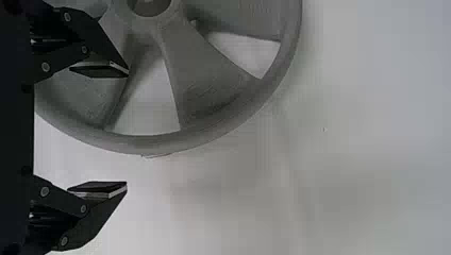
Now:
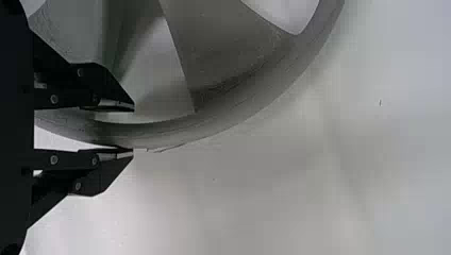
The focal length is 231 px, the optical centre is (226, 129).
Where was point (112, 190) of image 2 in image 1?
hidden
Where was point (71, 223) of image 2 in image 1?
hidden
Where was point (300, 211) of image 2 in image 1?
[261, 209]
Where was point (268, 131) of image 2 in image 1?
[239, 144]
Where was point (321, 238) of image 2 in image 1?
[277, 231]
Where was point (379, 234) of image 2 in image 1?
[322, 229]
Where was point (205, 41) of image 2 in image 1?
[195, 76]
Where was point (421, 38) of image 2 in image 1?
[357, 81]
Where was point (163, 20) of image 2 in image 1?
[165, 58]
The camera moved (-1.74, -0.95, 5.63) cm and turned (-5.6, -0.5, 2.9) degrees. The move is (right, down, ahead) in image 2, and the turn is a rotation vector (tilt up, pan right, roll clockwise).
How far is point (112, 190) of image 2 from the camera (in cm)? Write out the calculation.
Match in image 1: hidden, so can't triangulate
Depth ≈ 18.4 cm
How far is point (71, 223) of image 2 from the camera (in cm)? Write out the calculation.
Match in image 1: hidden, so can't triangulate
Depth ≈ 18.3 cm
